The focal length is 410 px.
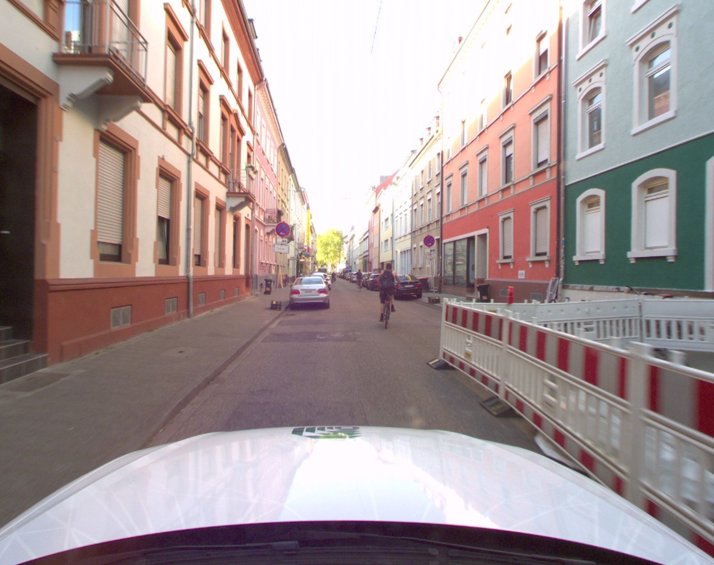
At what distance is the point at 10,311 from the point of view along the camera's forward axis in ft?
17.9

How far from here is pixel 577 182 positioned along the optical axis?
1371 cm

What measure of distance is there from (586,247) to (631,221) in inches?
88.7

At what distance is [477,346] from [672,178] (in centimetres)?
786

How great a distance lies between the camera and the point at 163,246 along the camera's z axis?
10.6m

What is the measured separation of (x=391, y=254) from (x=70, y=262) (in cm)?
4482

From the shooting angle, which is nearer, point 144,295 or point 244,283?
point 144,295

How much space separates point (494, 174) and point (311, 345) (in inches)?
595

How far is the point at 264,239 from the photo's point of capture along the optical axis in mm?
25566

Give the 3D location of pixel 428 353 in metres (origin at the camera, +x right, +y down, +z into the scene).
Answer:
(1.28, 1.29, 7.95)

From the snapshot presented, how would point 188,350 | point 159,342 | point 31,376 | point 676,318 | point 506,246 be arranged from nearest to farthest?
point 31,376 < point 188,350 < point 159,342 < point 676,318 < point 506,246

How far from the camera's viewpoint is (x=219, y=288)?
1484 cm

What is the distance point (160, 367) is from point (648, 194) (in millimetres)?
11984

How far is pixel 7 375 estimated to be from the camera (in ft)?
15.6

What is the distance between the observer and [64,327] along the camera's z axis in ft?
19.1

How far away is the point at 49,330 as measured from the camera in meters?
5.51

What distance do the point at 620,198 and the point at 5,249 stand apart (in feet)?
45.2

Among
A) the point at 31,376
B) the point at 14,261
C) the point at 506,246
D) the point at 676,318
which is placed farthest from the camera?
the point at 506,246

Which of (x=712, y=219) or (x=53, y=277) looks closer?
(x=53, y=277)

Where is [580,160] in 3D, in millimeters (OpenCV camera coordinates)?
(6904, -3795, 13569)

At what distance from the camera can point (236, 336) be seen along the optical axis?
9.11 meters

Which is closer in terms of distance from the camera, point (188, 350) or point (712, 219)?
point (188, 350)

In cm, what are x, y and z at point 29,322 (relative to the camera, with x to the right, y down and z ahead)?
(-465, 56, 545)
